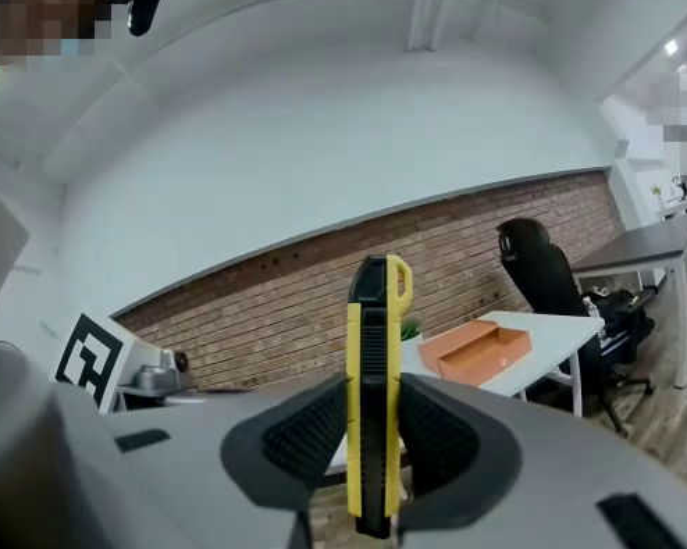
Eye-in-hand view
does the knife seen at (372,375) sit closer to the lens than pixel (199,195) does yes
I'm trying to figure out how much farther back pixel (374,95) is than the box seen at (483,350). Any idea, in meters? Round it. around 0.57 m
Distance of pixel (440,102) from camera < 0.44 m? no
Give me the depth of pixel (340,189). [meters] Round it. around 1.06 m
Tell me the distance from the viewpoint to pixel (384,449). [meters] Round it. around 0.10 m
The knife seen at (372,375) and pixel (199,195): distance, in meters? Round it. around 1.43 m
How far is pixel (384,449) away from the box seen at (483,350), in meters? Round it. around 0.63 m
